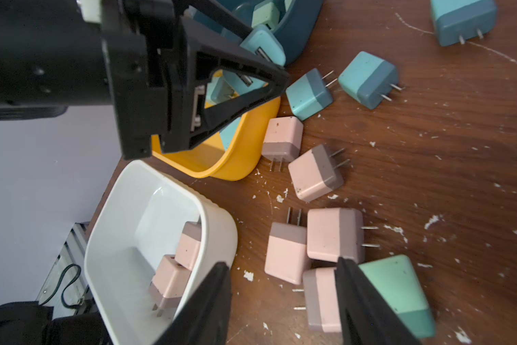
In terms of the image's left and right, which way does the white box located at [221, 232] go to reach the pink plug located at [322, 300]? right
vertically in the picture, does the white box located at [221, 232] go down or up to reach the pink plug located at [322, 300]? down
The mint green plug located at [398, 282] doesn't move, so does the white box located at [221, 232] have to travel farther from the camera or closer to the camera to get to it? closer
